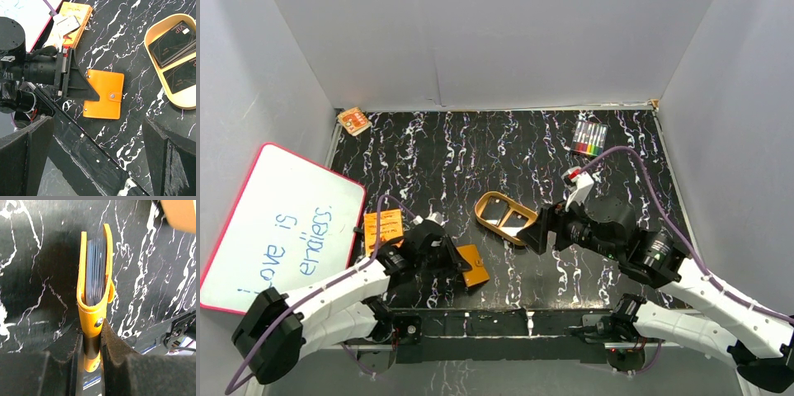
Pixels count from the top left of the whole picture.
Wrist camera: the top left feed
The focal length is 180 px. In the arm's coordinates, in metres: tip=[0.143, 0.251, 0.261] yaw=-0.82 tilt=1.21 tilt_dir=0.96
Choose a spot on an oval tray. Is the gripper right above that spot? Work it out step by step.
Oval tray: pixel (177, 105)
Going straight down, the gripper lands at: (160, 138)
Offset right in the image ~ 0.043 m
Offset up in the image ~ 0.055 m
Image right, in the arm's axes = (cos(yaw), sin(yaw)) = (cos(-0.82), sin(-0.82)) = (0.682, -0.731)
Image up, in the arm's axes = (-sin(yaw), cos(yaw)) = (0.731, 0.682)
Move = offset right * image right + offset up * image up = 0.043 * (0.682, -0.731) + 0.055 * (0.731, 0.682) = (0.070, 0.006) m
Goal = tip + move = (0.143, 0.251) + (0.070, 0.006) = (0.213, 0.257) m
Distance to move = sqrt(0.070**2 + 0.006**2) = 0.070 m
Lined up (within 0.02 m)? 0.070 >= 0.02, so no
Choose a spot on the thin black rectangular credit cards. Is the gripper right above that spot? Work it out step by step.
Thin black rectangular credit cards: pixel (188, 73)
Going straight down, the gripper lands at: (160, 138)
Offset right in the image ~ 0.068 m
Offset up in the image ~ 0.123 m
Image right, in the arm's axes = (cos(yaw), sin(yaw)) = (cos(-0.82), sin(-0.82)) = (0.682, -0.731)
Image up, in the arm's axes = (-sin(yaw), cos(yaw)) = (0.731, 0.682)
Move = offset right * image right + offset up * image up = 0.068 * (0.682, -0.731) + 0.123 * (0.731, 0.682) = (0.136, 0.034) m
Goal = tip + move = (0.143, 0.251) + (0.136, 0.034) = (0.279, 0.285) m
Distance to move = sqrt(0.136**2 + 0.034**2) = 0.140 m
Lined up (within 0.02 m)? 0.140 >= 0.02, so no
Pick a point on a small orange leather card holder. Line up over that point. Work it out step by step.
Small orange leather card holder: pixel (104, 99)
Going straight down, the gripper lands at: (160, 138)
Offset right in the image ~ -0.103 m
Offset up in the image ~ 0.086 m
Image right, in the arm's axes = (cos(yaw), sin(yaw)) = (cos(-0.82), sin(-0.82)) = (0.682, -0.731)
Image up, in the arm's axes = (-sin(yaw), cos(yaw)) = (0.731, 0.682)
Move = offset right * image right + offset up * image up = -0.103 * (0.682, -0.731) + 0.086 * (0.731, 0.682) = (-0.007, 0.134) m
Goal = tip + move = (0.143, 0.251) + (-0.007, 0.134) = (0.136, 0.385) m
Distance to move = sqrt((-0.007)**2 + 0.134**2) = 0.134 m
Lined up before moving (within 0.02 m)? 0.134 >= 0.02, so no
